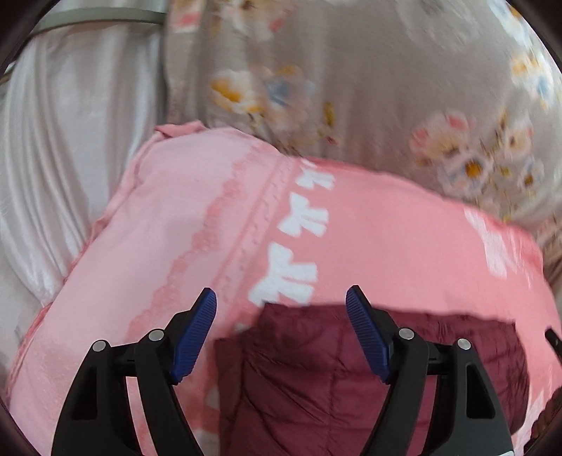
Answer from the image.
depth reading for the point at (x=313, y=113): 0.474 meters.
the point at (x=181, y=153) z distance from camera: 0.424 meters.
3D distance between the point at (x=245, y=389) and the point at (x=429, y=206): 0.586 meters.
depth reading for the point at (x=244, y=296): 0.289 meters.
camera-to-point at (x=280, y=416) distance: 0.165 meters.
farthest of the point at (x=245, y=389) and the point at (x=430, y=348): The point at (x=245, y=389).
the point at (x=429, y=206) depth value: 0.490 meters.
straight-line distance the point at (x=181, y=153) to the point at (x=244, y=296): 0.345 meters.
